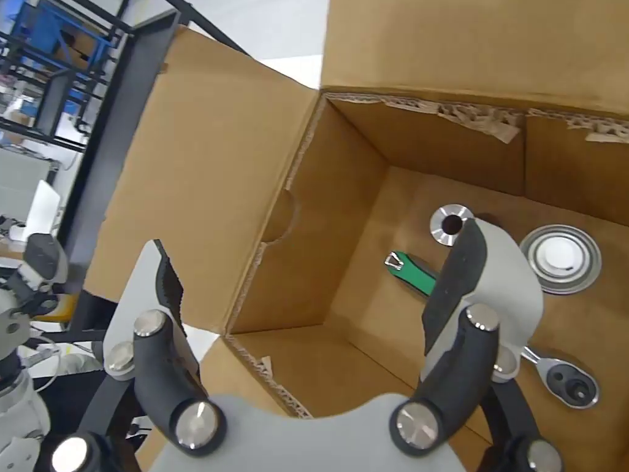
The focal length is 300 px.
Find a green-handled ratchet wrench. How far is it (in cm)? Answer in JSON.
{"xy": [416, 273], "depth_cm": 30.5}
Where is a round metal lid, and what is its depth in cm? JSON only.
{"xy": [561, 259], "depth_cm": 24.8}
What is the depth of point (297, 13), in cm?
162.8
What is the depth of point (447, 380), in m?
0.065
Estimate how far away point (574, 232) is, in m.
0.245
